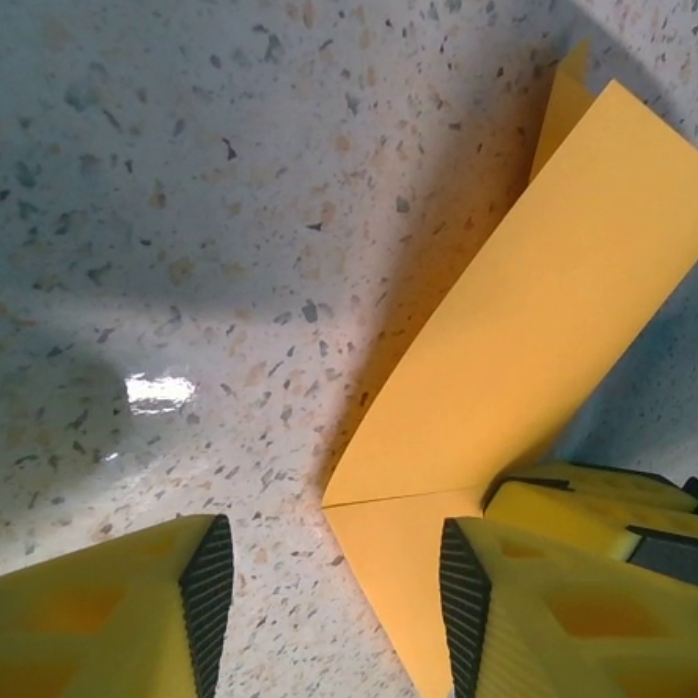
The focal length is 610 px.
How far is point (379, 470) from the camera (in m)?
0.144
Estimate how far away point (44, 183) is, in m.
0.075
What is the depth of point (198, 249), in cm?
9.2
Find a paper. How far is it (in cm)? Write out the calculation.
Pixel: (621, 206)
Edges: (371, 601), (660, 120)
Size in the image = sqrt((660 - 371)**2 + (601 - 120)**2) = 561 px
True size ~ 13.3 cm
Distance = focal length * true size / size in the image = 610 * 13.3 / 561 = 14.5 cm
